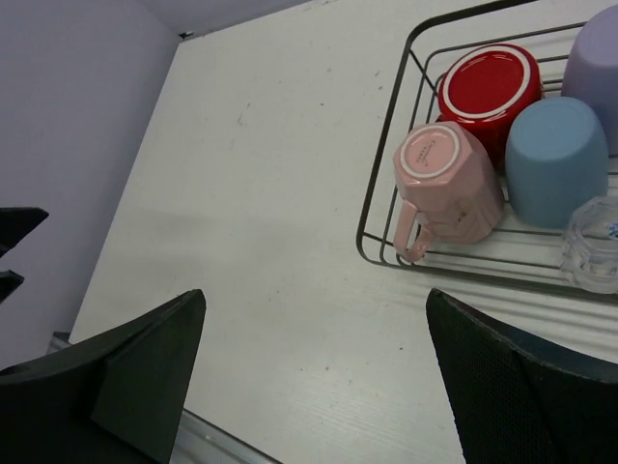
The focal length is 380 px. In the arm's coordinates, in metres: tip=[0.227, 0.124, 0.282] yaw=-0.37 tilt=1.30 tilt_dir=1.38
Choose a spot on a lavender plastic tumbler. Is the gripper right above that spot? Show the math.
Lavender plastic tumbler: at (591, 74)
Where the gripper would land: (468, 342)
Gap right in the image ≈ 0.133 m
Gap up in the image ≈ 0.164 m
Image right, in the arm's axes = (cos(yaw), sin(yaw)) = (cos(-0.37), sin(-0.37)) = (0.932, -0.362)
Image up, in the arm's axes = (-sin(yaw), cos(yaw)) = (0.362, 0.932)
Move = gap right × image right + gap up × image up = 0.133 × (0.932, -0.362) + 0.164 × (0.362, 0.932) = (0.183, 0.105) m
New position = tip + move = (0.227, 0.124) + (0.183, 0.105) = (0.410, 0.229) m
Distance to move = √(0.183² + 0.105²) = 0.211 m
Lined up (within 0.02 m)? 0.211 ≥ 0.02, so no
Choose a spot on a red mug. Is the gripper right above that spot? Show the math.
Red mug: at (492, 82)
Where the gripper would land: (468, 342)
Gap right in the image ≈ 0.072 m
Gap up in the image ≈ 0.197 m
Image right, in the arm's axes = (cos(yaw), sin(yaw)) = (cos(-0.37), sin(-0.37)) = (0.932, -0.362)
Image up, in the arm's axes = (-sin(yaw), cos(yaw)) = (0.362, 0.932)
Move = gap right × image right + gap up × image up = 0.072 × (0.932, -0.362) + 0.197 × (0.362, 0.932) = (0.138, 0.158) m
New position = tip + move = (0.227, 0.124) + (0.138, 0.158) = (0.365, 0.282) m
Distance to move = √(0.138² + 0.158²) = 0.210 m
Lined up (within 0.02 m)? 0.210 ≥ 0.02, so no
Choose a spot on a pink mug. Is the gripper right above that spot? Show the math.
Pink mug: at (445, 176)
Where the gripper would land: (468, 342)
Gap right in the image ≈ 0.028 m, after correcting for the viewing angle (in raw pixels, the point is left of the landing spot)
Gap up in the image ≈ 0.108 m
Image right, in the arm's axes = (cos(yaw), sin(yaw)) = (cos(-0.37), sin(-0.37)) = (0.932, -0.362)
Image up, in the arm's axes = (-sin(yaw), cos(yaw)) = (0.362, 0.932)
Move = gap right × image right + gap up × image up = 0.028 × (0.932, -0.362) + 0.108 × (0.362, 0.932) = (0.065, 0.091) m
New position = tip + move = (0.227, 0.124) + (0.065, 0.091) = (0.292, 0.215) m
Distance to move = √(0.065² + 0.091²) = 0.112 m
Lined up (within 0.02 m)? 0.112 ≥ 0.02, so no
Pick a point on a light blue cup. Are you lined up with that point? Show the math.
Light blue cup: at (556, 145)
Where the gripper would land: (468, 342)
Gap right in the image ≈ 0.101 m
Gap up in the image ≈ 0.112 m
Image right, in the arm's axes = (cos(yaw), sin(yaw)) = (cos(-0.37), sin(-0.37)) = (0.932, -0.362)
Image up, in the arm's axes = (-sin(yaw), cos(yaw)) = (0.362, 0.932)
Move = gap right × image right + gap up × image up = 0.101 × (0.932, -0.362) + 0.112 × (0.362, 0.932) = (0.135, 0.068) m
New position = tip + move = (0.227, 0.124) + (0.135, 0.068) = (0.362, 0.192) m
Distance to move = √(0.135² + 0.068²) = 0.151 m
Lined up (within 0.02 m)? 0.151 ≥ 0.02, so no
